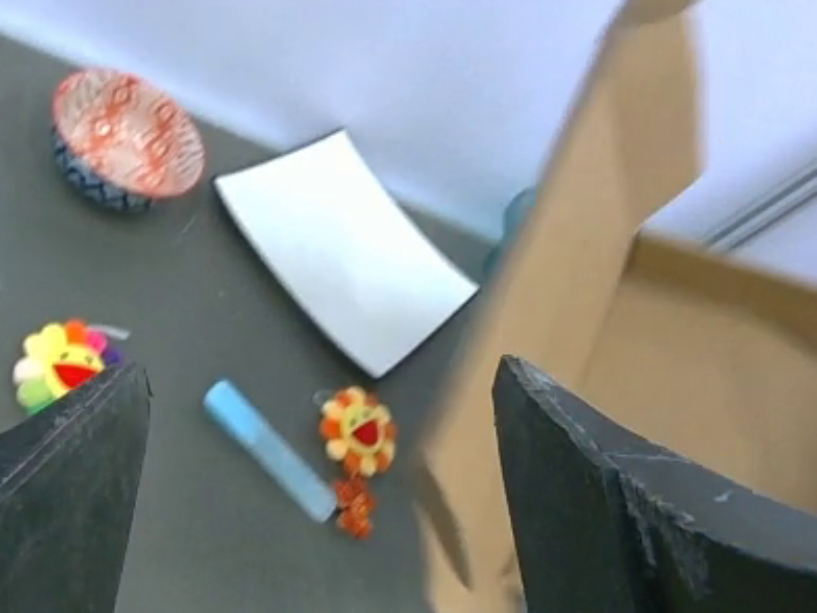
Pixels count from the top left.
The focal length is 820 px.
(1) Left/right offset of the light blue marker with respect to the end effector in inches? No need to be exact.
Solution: left: 2 inches
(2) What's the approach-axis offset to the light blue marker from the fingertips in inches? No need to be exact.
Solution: 8 inches
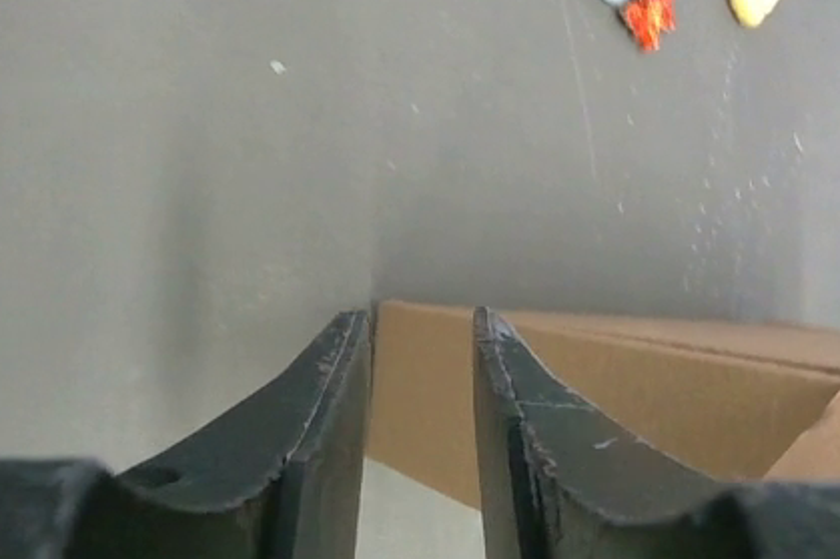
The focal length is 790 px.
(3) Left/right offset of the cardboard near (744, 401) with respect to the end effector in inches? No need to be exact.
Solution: right: 3 inches
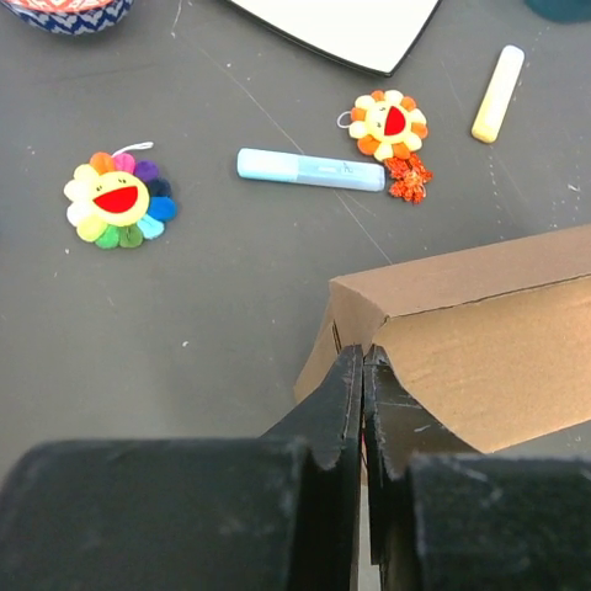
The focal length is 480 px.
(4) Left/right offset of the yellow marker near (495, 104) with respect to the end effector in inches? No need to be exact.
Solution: right: 5 inches
